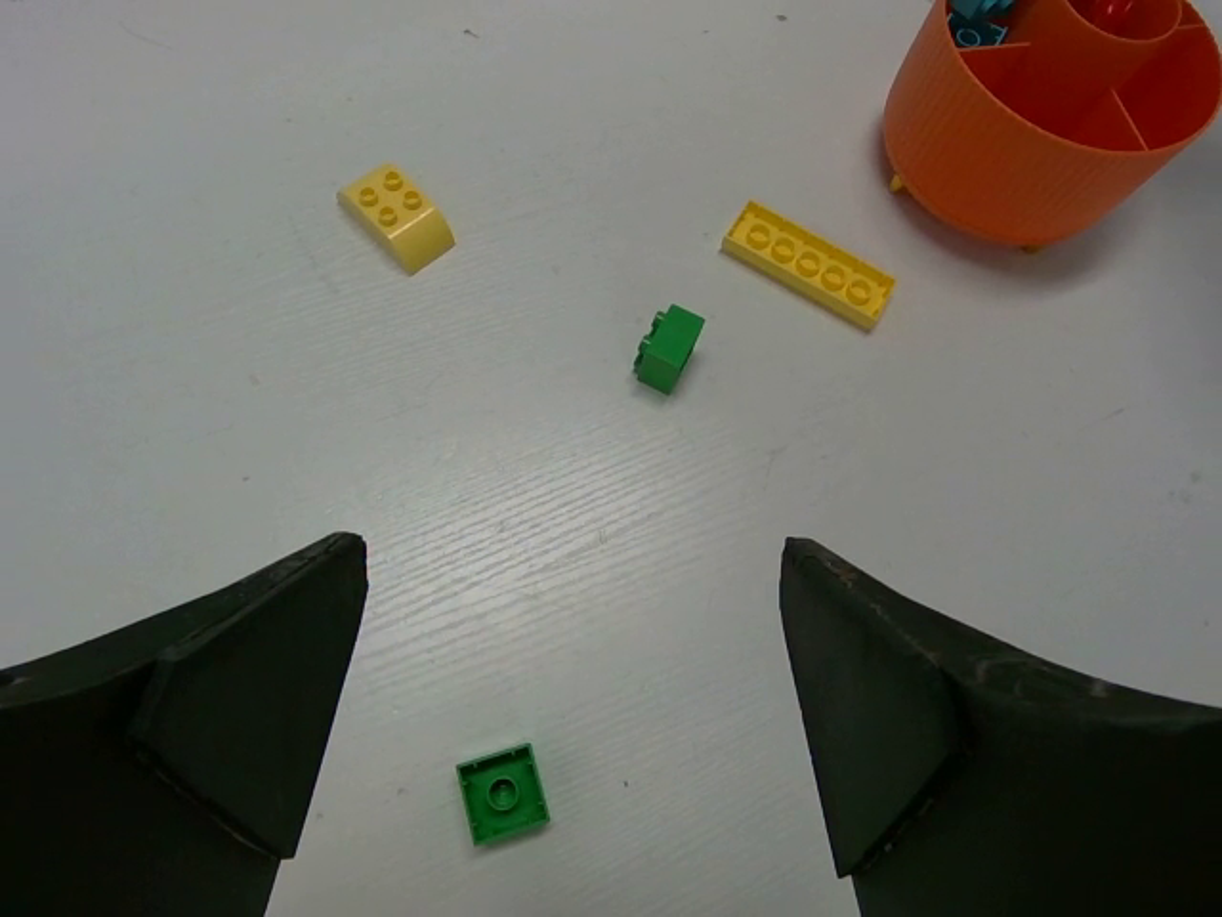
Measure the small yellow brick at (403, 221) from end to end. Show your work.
True size ≈ 5.7 cm
Edges: (362, 178), (437, 257)
Size in pixels = √((437 − 362)² + (257 − 178)²) = 109 px
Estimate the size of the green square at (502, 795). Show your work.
True size ≈ 3.2 cm
Edges: (491, 755), (513, 833)
Size in pixels = √((513 − 491)² + (833 − 755)²) = 81 px
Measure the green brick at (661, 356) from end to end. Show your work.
True size ≈ 4.2 cm
Edges: (647, 385), (685, 310)
Size in pixels = √((685 − 647)² + (385 − 310)²) = 84 px
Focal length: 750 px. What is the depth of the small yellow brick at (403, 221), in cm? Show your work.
Depth = focal length × true size ÷ size in pixels = 750 × 5.7 ÷ 109 = 39.2 cm
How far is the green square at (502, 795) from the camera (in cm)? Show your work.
Depth = focal length × true size ÷ size in pixels = 750 × 3.2 ÷ 81 = 29.6 cm
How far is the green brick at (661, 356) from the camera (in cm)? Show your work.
Depth = focal length × true size ÷ size in pixels = 750 × 4.2 ÷ 84 = 37.5 cm
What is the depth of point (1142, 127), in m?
0.421
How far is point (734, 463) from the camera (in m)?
0.384
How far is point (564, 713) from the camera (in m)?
0.335
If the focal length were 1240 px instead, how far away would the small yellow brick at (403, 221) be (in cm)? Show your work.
Depth = focal length × true size ÷ size in pixels = 1240 × 5.7 ÷ 109 = 64.8 cm
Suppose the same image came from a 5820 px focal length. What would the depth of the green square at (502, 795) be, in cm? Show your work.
Depth = focal length × true size ÷ size in pixels = 5820 × 3.2 ÷ 81 = 229.9 cm
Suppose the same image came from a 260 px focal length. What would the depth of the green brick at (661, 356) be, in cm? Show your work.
Depth = focal length × true size ÷ size in pixels = 260 × 4.2 ÷ 84 = 13.0 cm
